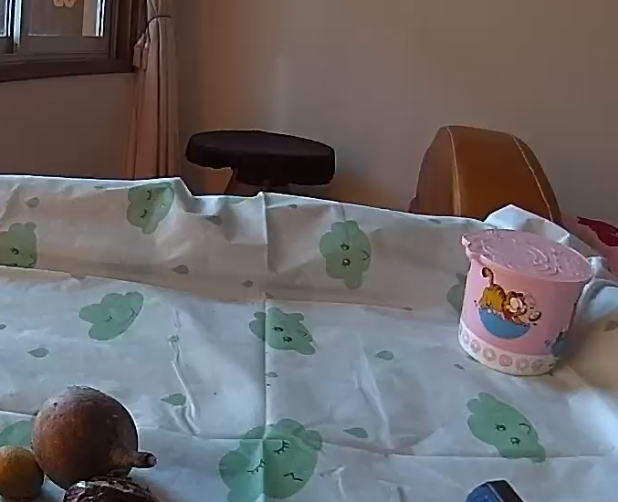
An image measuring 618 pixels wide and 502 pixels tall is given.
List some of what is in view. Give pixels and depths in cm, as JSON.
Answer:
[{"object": "brown round fruit", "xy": [85, 437], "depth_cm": 20.3}]

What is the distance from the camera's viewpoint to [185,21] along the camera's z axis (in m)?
2.436

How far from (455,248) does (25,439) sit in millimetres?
386

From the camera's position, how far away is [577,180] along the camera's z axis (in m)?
2.320

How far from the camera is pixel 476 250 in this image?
389 mm

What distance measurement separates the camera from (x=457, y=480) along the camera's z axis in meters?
0.268

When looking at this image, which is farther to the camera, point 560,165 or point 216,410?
point 560,165

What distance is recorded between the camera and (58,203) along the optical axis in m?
0.460

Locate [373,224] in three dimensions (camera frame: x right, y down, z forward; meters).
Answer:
(0.057, -0.024, 0.494)

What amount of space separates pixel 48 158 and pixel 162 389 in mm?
1822

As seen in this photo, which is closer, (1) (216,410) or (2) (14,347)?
(1) (216,410)

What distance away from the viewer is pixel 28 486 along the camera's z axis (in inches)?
7.99

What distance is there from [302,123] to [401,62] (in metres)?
0.538

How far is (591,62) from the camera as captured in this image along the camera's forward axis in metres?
2.160

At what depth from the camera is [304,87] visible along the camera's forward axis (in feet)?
8.186

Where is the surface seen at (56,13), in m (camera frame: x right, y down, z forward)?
(-0.948, -0.969, 1.905)

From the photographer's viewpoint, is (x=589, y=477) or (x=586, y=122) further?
(x=586, y=122)

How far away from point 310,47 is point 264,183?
29.50 inches
